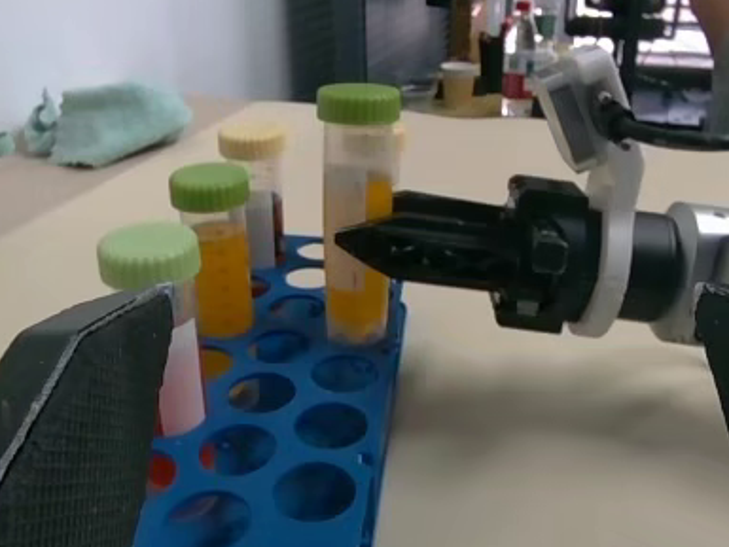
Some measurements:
(1) Can the camera see the blue rack right now?
Solution: yes
(2) From the camera, how far is point (x=444, y=423), in cm?
Solution: 35.6
